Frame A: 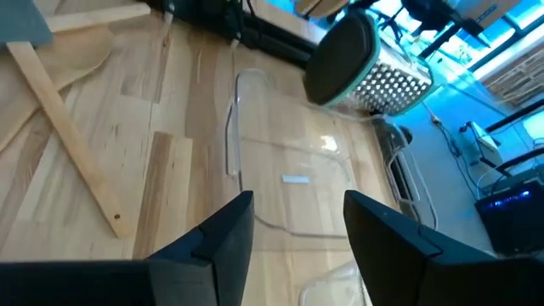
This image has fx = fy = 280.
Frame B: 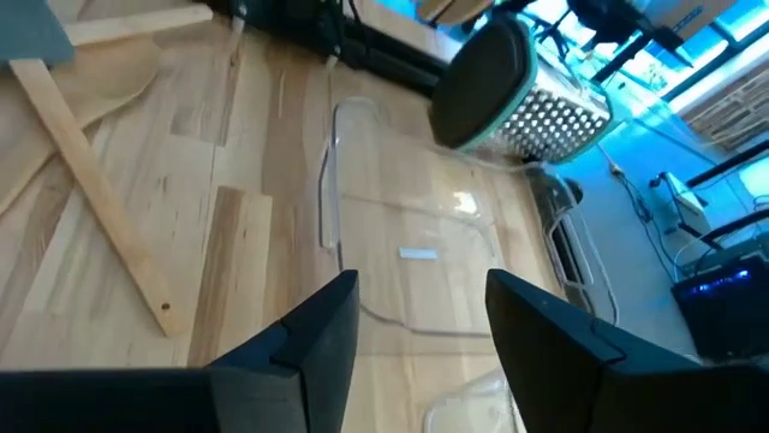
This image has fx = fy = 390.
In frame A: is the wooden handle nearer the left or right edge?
left
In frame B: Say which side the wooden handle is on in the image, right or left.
left
